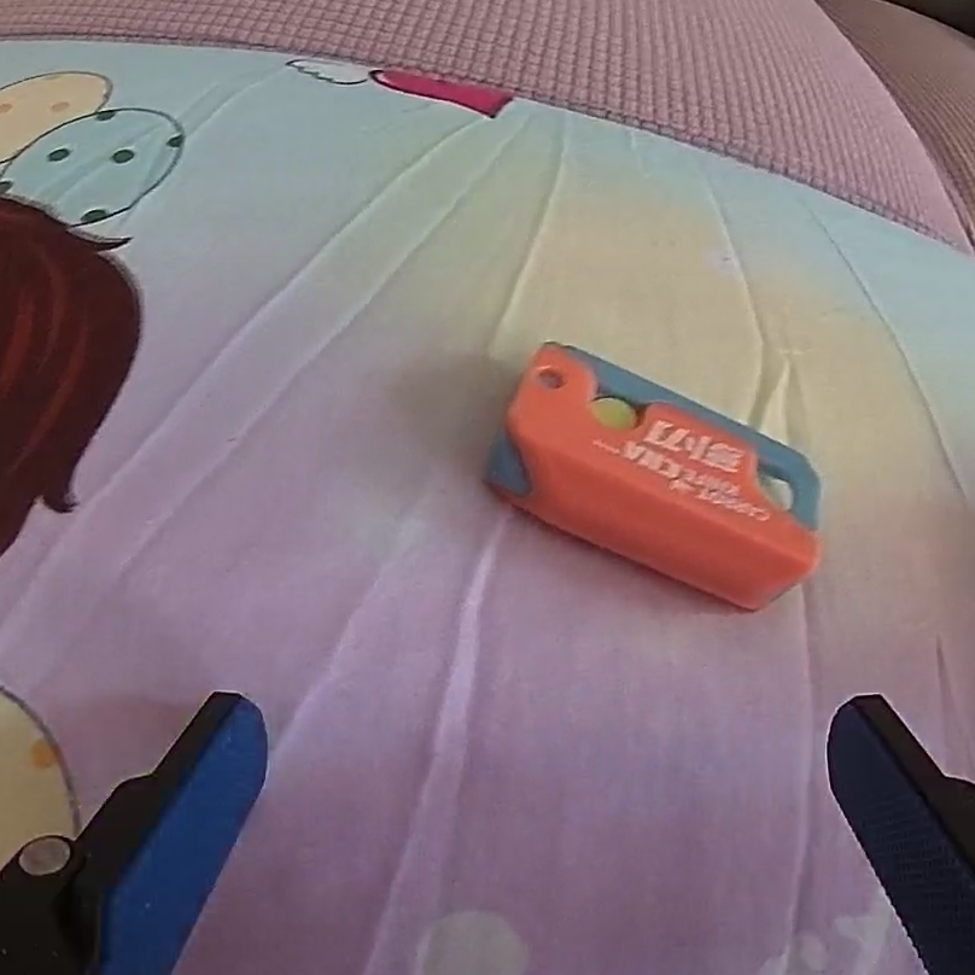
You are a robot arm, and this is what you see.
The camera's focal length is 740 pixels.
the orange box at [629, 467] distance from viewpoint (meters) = 0.14
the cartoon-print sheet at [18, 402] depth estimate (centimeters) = 13
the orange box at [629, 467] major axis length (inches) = 3
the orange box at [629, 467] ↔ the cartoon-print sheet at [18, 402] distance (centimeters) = 13
